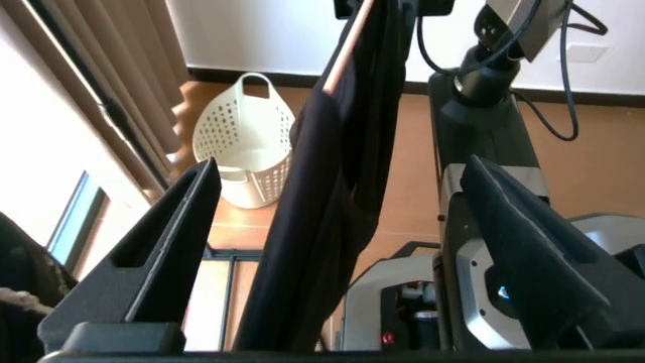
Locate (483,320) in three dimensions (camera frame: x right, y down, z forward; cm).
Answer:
(20.3, 17.2, 40.1)

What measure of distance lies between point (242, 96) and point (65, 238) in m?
0.87

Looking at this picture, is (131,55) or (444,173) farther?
(131,55)

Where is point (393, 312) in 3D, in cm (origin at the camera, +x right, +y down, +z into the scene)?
(21.5, 37.9, 94.1)

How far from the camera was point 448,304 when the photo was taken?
0.45 m

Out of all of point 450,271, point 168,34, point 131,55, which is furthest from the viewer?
point 168,34

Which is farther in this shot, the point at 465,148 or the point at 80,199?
the point at 80,199

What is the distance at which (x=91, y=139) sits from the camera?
0.95 meters

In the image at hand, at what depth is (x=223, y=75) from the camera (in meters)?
1.71

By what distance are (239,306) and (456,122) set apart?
3.207 feet

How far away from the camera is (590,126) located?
167.1 centimetres

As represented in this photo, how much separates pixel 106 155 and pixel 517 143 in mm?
1105

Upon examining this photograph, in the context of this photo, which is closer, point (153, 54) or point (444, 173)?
point (444, 173)

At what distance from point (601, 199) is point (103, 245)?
2120 millimetres

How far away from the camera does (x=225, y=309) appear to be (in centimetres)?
116.7

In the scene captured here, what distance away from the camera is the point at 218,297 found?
1190mm

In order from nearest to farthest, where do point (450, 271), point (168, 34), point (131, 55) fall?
point (450, 271)
point (131, 55)
point (168, 34)

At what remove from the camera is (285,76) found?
5.657 ft

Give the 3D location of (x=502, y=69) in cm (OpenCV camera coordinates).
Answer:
(27.9, -17.1, 49.4)

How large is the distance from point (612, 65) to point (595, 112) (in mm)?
266

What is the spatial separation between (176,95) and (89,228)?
27.09 inches

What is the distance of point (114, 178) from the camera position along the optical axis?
1.13m

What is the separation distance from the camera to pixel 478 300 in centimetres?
41.4
